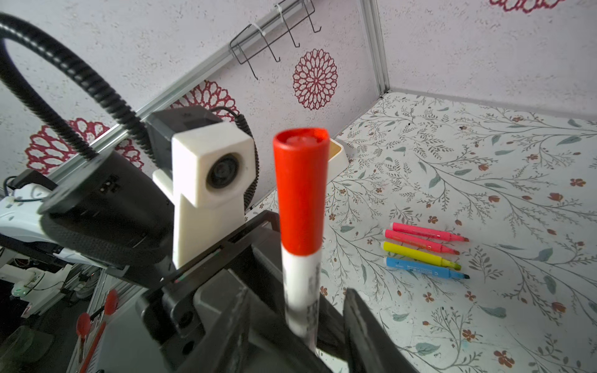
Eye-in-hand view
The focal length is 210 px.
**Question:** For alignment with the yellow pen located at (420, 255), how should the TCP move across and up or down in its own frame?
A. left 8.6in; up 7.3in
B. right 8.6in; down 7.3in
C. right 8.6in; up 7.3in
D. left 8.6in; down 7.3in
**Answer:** B

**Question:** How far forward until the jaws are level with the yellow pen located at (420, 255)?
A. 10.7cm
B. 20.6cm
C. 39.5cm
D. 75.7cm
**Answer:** B

